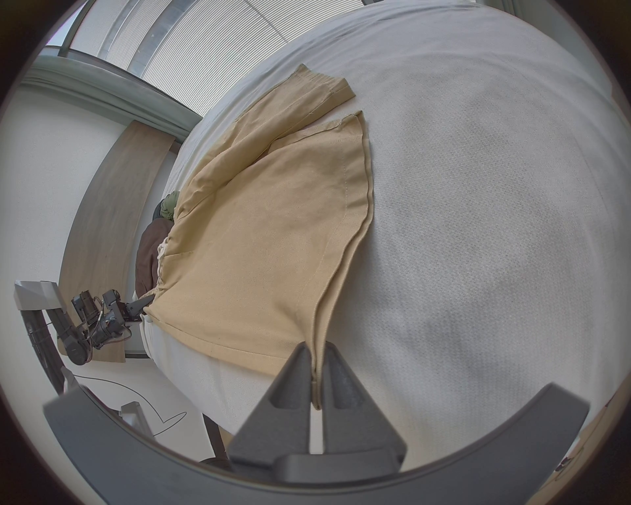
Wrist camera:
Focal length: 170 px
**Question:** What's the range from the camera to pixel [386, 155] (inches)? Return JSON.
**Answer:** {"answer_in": 5}

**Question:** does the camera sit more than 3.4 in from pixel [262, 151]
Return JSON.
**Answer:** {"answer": true}

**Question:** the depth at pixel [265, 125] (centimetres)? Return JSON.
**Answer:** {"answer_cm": 18}

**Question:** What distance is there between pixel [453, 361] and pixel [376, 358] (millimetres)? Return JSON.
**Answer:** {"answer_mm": 48}

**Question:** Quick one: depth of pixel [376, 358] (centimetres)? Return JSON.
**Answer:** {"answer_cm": 10}

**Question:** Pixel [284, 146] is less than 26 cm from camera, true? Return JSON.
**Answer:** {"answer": true}

